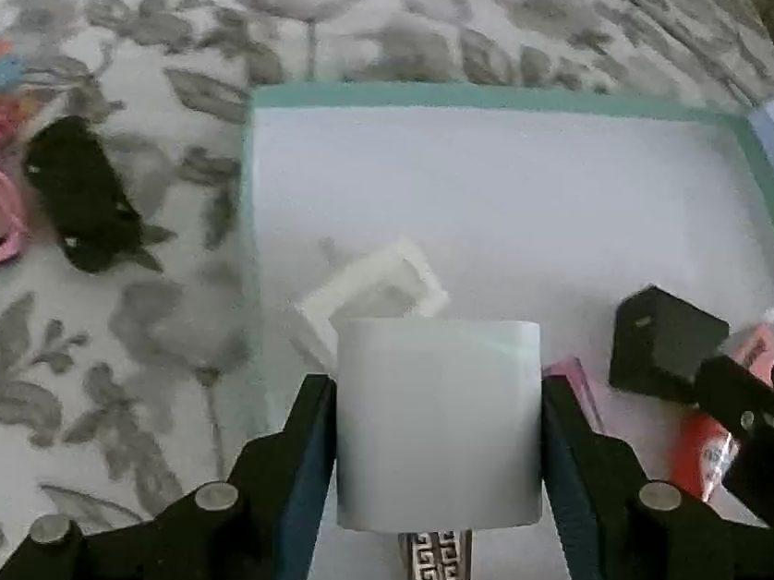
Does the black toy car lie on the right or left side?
left

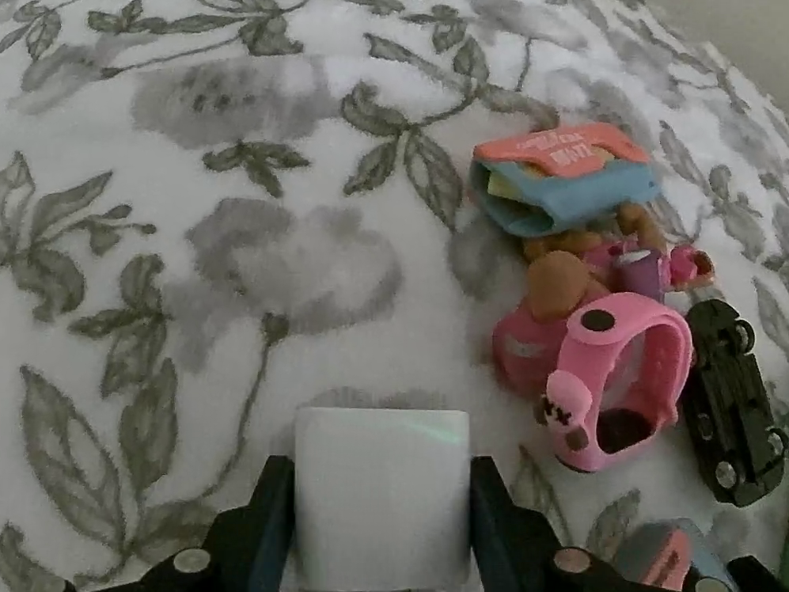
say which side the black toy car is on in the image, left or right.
right

